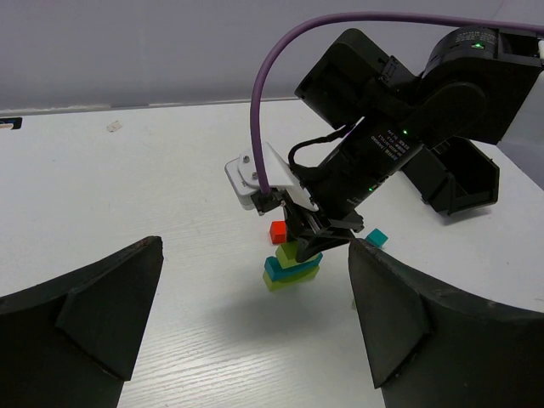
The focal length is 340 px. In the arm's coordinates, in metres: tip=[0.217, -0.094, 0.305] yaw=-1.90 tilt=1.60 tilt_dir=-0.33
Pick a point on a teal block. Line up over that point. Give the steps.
Teal block: at (276, 272)
Where the gripper would land: (212, 394)
Gap right in the image ≈ 0.066 m
Gap up in the image ≈ 0.136 m
Image right, in the arm's axes = (cos(yaw), sin(yaw)) = (cos(-1.90), sin(-1.90)) = (-0.323, -0.946)
Image up, in the arm's axes = (-sin(yaw), cos(yaw)) = (0.946, -0.323)
Move = gap right * image right + gap up * image up = 0.066 * (-0.323, -0.946) + 0.136 * (0.946, -0.323) = (0.107, -0.106) m
New position = tip + move = (0.217, -0.094) + (0.107, -0.106) = (0.324, -0.200) m
Length of the move = sqrt(0.107^2 + (-0.106)^2) = 0.151 m
Lined up to begin with (within 0.02 m)? 0.151 >= 0.02, so no
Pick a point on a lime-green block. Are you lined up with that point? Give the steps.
Lime-green block: at (307, 275)
Where the gripper would land: (212, 394)
Gap right in the image ≈ 0.118 m
Gap up in the image ≈ 0.155 m
Image right, in the arm's axes = (cos(yaw), sin(yaw)) = (cos(-1.90), sin(-1.90)) = (-0.323, -0.946)
Image up, in the arm's axes = (-sin(yaw), cos(yaw)) = (0.946, -0.323)
Move = gap right * image right + gap up * image up = 0.118 * (-0.323, -0.946) + 0.155 * (0.946, -0.323) = (0.109, -0.162) m
New position = tip + move = (0.217, -0.094) + (0.109, -0.162) = (0.326, -0.256) m
Length of the move = sqrt(0.109^2 + (-0.162)^2) = 0.195 m
Lined up (within 0.02 m)? 0.195 >= 0.02, so no
